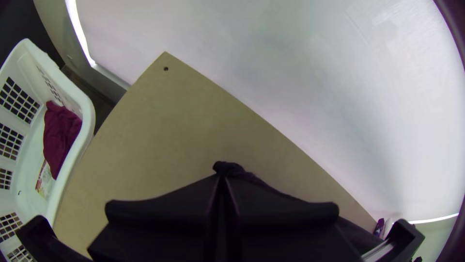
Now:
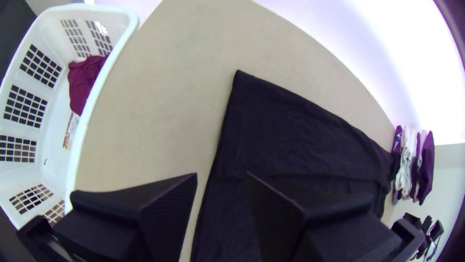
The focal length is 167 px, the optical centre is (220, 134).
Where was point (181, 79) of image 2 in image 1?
hidden
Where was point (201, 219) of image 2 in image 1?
out of view
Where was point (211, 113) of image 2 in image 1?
out of view
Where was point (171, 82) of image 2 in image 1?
hidden
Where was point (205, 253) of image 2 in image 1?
out of view
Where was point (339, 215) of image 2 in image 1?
on the gripper
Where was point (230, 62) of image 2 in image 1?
hidden
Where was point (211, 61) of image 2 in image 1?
hidden
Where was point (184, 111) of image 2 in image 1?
out of view
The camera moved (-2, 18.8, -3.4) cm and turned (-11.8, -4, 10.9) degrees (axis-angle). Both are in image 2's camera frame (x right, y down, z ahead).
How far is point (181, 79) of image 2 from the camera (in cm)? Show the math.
Match in image 1: hidden, so can't triangulate
Depth ≈ 22.9 cm
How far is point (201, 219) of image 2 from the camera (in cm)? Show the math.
Match in image 1: out of view, so can't triangulate
Depth ≈ 21.8 cm
